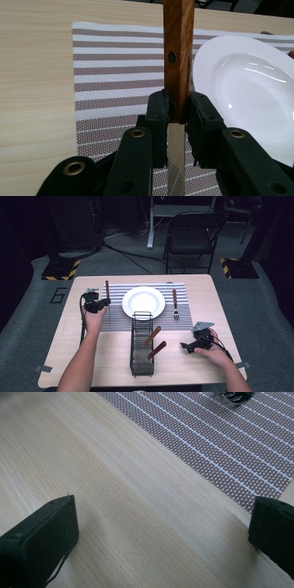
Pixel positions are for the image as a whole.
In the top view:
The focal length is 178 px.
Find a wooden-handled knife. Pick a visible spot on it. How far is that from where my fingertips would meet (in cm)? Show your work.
Where the fingertips would meet: pixel (177, 109), depth ≈ 11.4 cm
Wooden-handled knife: pixel (176, 60), depth ≈ 8.9 cm
Forward = object depth - fingertip depth = 8.9 - 11.4 = -2.5 cm
Right of the fingertips ≈ -0.2 cm
Down from the fingertips ≈ -2.6 cm
Distance = sqrt(forward^2 + right^2 + down^2) = sqrt((-2.5)^2 + (-0.2)^2 + (-2.6)^2) = 3.6 cm
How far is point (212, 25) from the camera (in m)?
0.334
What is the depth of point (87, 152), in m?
0.161
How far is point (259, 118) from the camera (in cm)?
22.7
